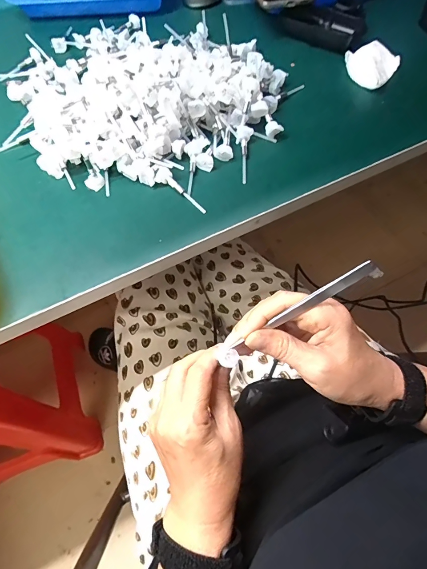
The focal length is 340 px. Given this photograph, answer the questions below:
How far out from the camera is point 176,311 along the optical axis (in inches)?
18.68

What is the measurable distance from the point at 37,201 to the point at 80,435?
66.9 centimetres

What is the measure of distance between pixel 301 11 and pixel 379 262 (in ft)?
2.780

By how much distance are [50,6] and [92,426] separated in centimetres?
86.9

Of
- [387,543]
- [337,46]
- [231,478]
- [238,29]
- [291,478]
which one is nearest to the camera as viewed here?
[387,543]

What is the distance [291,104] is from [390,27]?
0.891 feet

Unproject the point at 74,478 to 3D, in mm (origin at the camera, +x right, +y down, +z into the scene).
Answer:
(-346, 482, 840)

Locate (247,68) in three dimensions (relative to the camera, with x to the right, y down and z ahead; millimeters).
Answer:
(39, -246, 384)

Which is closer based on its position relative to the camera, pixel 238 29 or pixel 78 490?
pixel 238 29

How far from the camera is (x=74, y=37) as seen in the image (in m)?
0.484

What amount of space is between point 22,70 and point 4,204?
9.20 inches

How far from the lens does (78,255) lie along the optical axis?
31.5 cm

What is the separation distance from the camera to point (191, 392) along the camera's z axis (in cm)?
26.0

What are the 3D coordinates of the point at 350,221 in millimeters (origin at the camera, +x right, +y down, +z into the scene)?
(465, -215, 1150)

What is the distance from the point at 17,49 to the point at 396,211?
111.2 cm

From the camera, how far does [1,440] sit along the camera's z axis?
2.017ft

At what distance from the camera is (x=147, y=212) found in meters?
0.338

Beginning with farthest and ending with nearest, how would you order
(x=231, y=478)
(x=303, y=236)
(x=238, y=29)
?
(x=303, y=236) > (x=238, y=29) > (x=231, y=478)

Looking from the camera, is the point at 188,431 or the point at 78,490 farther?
the point at 78,490

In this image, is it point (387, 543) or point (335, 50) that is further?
point (335, 50)

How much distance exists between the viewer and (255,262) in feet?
1.808

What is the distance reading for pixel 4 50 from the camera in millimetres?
483

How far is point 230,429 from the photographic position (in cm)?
26.8
